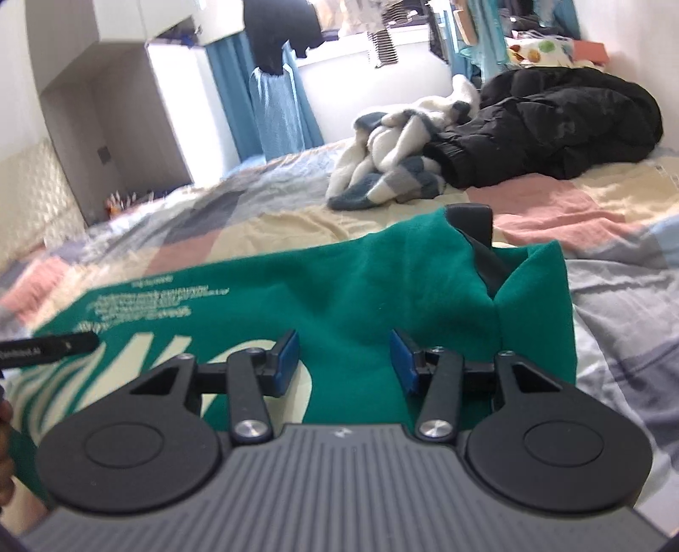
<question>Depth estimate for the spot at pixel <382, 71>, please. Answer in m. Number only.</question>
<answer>2.00</answer>
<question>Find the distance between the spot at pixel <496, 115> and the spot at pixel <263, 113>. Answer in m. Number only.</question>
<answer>1.31</answer>
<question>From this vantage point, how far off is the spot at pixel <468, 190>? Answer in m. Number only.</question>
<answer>0.44</answer>
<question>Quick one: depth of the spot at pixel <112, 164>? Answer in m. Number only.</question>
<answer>1.36</answer>
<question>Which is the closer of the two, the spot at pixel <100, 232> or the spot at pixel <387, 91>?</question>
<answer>spot at pixel <100, 232></answer>
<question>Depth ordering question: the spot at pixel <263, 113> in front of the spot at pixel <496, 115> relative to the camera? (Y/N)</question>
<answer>N.</answer>
